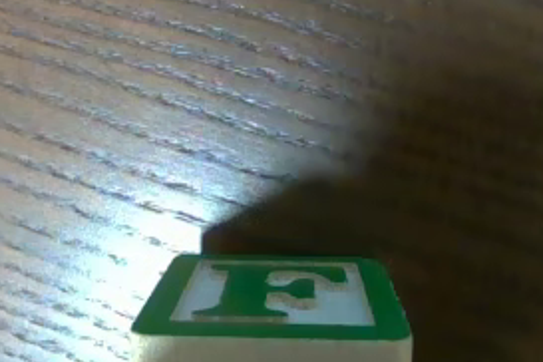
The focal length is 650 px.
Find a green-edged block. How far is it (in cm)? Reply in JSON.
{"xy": [223, 295], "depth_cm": 8.3}
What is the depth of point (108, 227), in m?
0.103
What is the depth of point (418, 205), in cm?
9.2
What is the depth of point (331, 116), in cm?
9.2
